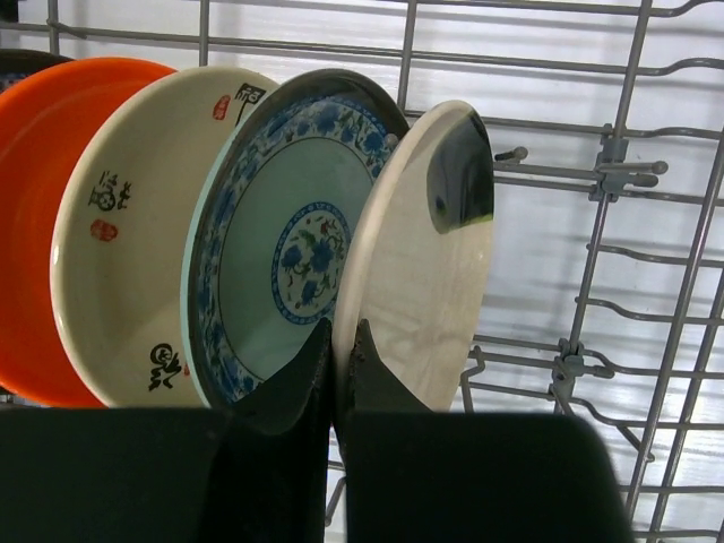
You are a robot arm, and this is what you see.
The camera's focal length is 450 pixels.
- What is the Euclidean distance between pixel [488, 199] and pixel [179, 166]? In m, please.
- ~0.141 m
- Taking pixel [74, 252] as the closer one, how much farther is pixel [627, 234]? In m, please.
- It's 0.123 m farther away.
- Say how far pixel [578, 292] is from pixel [402, 397]. In m, please.
- Straight line: 0.220 m.
- need distance pixel [627, 234] to pixel [74, 252]
In m, please.
- Looks like 0.272 m.
